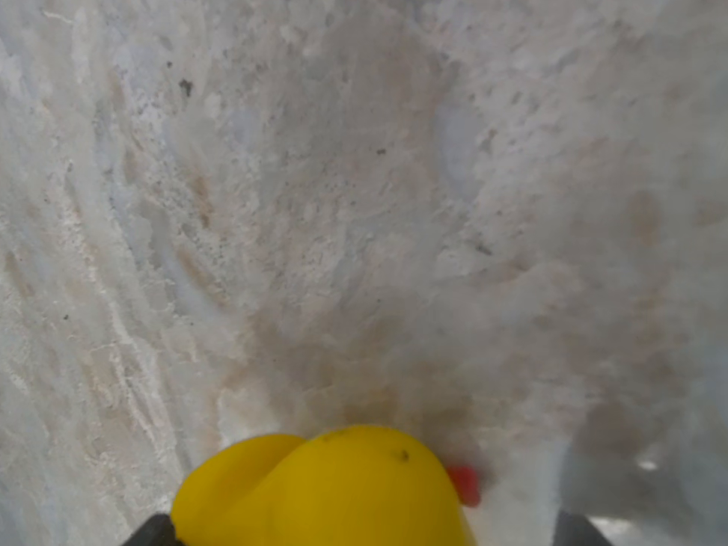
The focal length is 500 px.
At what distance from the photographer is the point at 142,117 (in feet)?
0.404

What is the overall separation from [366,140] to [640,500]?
0.267 ft

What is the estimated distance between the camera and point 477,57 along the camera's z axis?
0.082 m

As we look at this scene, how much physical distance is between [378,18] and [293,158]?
0.105 feet

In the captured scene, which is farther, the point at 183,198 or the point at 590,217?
the point at 183,198

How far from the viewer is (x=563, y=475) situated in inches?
3.95

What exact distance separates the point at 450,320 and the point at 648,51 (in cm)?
5.4

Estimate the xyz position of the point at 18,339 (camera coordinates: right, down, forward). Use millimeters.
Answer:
(-130, 23, 191)

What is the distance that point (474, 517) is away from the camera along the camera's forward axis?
11.5 cm

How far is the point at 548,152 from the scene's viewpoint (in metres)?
0.082

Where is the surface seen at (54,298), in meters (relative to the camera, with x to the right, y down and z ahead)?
(-0.104, 0.008, 0.170)

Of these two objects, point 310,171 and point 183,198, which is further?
point 183,198

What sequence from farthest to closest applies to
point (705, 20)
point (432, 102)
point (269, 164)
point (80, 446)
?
point (80, 446)
point (269, 164)
point (432, 102)
point (705, 20)

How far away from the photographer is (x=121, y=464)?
0.603 ft

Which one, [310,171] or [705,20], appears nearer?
[705,20]

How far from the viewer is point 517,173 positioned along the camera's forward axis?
3.36 inches

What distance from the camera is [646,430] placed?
90 millimetres

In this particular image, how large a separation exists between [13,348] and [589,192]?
0.685 feet

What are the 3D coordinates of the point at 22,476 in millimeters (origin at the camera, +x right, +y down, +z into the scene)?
(-154, 85, 231)

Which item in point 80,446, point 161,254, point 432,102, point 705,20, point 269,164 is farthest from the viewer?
point 80,446

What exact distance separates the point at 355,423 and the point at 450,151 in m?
0.066

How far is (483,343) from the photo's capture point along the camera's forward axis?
9.9 cm

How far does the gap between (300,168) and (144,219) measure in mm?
54
